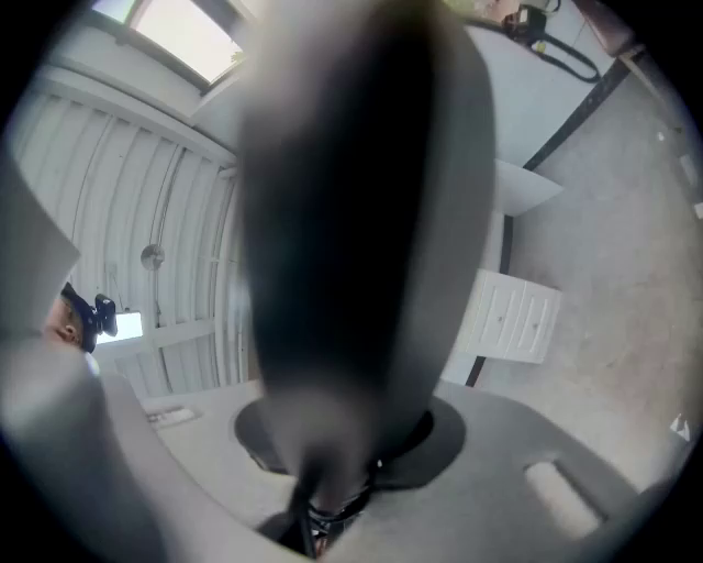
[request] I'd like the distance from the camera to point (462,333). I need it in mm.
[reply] roughly 653mm
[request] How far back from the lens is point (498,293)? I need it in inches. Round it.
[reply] roughly 24in
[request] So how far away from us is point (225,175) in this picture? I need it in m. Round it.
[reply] roughly 1.40m
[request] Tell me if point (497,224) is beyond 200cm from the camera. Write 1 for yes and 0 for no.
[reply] 0
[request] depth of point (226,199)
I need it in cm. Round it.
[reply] roughly 157cm
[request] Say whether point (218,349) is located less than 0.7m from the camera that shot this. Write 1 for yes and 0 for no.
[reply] 0
